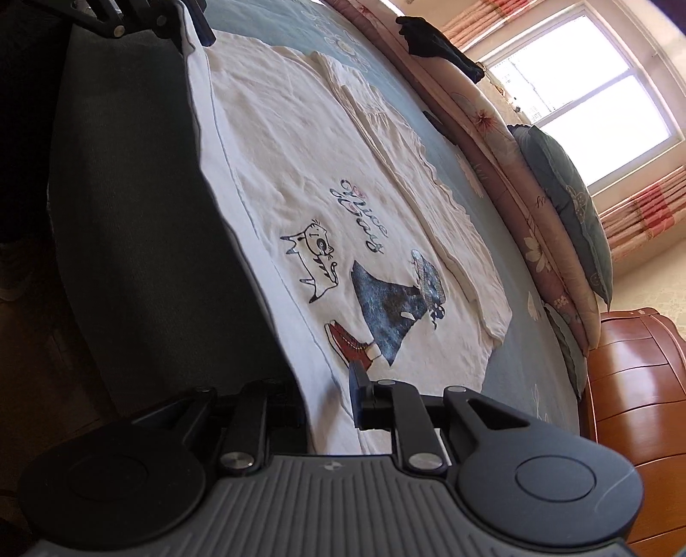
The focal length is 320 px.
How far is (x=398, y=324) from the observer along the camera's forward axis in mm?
241

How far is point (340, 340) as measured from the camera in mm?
193

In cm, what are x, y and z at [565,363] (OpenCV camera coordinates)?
(80.9, 24.0, 87.6)

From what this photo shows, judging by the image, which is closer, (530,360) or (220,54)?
(220,54)

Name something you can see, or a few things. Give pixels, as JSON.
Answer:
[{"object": "headboard", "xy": [635, 377]}]

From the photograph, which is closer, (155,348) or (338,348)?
(155,348)

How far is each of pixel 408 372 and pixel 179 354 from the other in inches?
6.29

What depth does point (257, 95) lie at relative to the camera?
242 mm

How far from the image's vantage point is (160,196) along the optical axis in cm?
14.4

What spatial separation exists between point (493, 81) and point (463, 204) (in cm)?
237.0

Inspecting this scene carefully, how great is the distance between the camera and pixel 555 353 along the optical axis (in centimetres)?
77.0

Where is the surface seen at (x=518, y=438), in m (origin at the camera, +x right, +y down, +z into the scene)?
(0.041, 0.032, 0.056)

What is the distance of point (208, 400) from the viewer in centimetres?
8.5

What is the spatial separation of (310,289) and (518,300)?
1.815 ft

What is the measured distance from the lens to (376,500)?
0.044 metres

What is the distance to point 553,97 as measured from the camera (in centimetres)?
177.0

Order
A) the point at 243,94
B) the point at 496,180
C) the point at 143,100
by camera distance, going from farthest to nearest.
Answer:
the point at 496,180
the point at 243,94
the point at 143,100

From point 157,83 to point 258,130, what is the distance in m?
0.090
